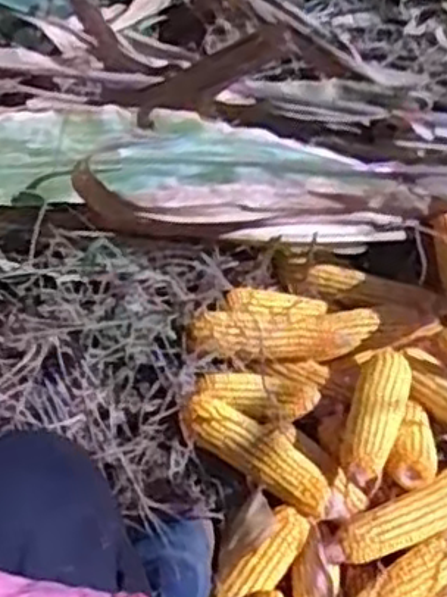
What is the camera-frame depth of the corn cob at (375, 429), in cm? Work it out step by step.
Opposite edges: (394, 349), (356, 484)
Actual size across the line of sight ~ 14.6 cm
Size in the image = sqrt((394 - 356)**2 + (484 - 349)**2) = 140 px
Focal length ~ 930 px
Depth = focal length * actual size / size in the image = 930 * 14.6 / 140 = 97.0 cm
